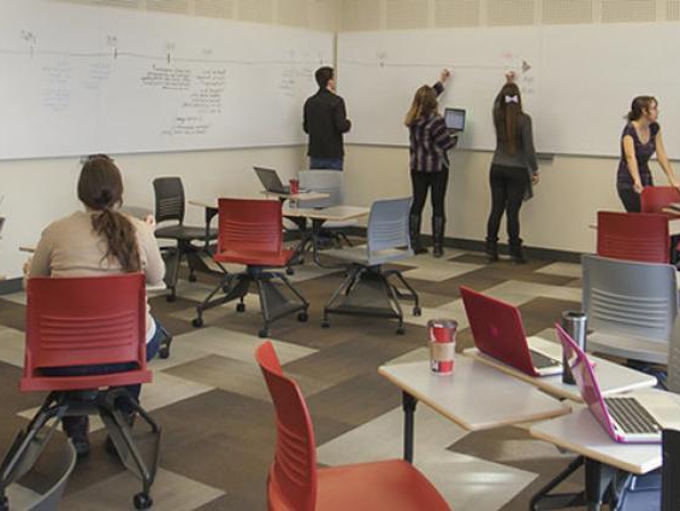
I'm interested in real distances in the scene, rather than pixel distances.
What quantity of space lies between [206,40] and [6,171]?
2.38m

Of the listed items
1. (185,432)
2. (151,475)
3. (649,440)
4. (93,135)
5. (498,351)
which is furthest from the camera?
(93,135)

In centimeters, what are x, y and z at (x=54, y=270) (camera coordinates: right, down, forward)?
(-113, 6, 352)

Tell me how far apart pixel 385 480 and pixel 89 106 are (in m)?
5.58

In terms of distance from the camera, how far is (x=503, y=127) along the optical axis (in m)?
8.28

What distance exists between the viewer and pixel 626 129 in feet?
23.1

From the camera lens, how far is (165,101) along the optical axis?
7.97m

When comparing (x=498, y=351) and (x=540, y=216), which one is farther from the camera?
(x=540, y=216)

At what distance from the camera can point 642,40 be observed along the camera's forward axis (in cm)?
793

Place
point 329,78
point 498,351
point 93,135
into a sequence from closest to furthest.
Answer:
point 498,351
point 93,135
point 329,78

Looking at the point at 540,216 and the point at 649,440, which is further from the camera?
the point at 540,216

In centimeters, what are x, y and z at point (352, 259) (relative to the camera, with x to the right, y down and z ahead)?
(8, 3, 616)

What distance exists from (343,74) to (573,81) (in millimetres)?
2740

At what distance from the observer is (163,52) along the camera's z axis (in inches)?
310

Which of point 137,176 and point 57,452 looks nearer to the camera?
point 57,452

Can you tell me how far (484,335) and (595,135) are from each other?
591 cm

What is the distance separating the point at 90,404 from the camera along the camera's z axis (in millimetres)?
3518

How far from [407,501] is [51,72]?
560 cm

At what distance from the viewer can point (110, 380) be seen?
133 inches

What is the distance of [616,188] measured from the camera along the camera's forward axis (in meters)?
7.85

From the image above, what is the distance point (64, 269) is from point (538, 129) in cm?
609

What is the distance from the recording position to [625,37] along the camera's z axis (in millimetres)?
8021

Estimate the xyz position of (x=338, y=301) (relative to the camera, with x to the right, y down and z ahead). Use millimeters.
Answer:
(-9, 354, 6770)
